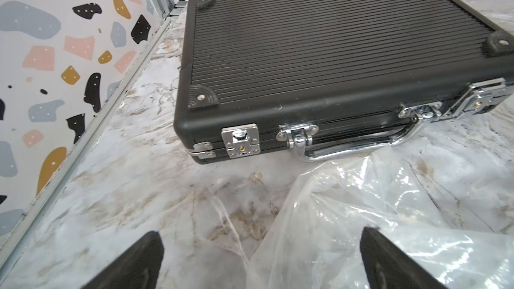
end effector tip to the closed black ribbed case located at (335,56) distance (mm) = 146
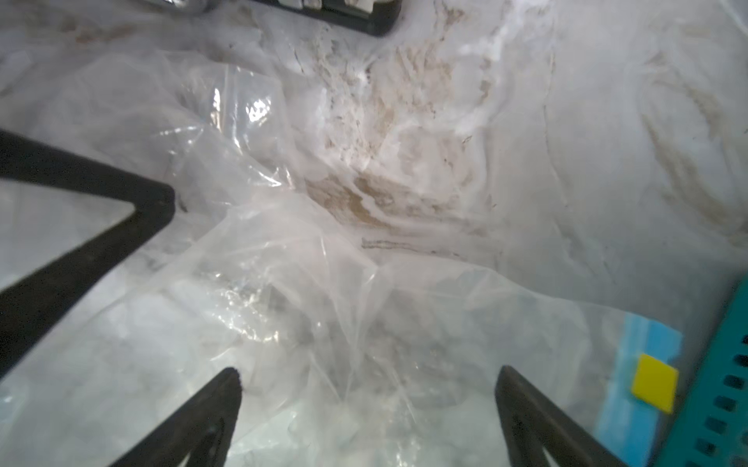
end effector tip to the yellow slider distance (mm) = 155
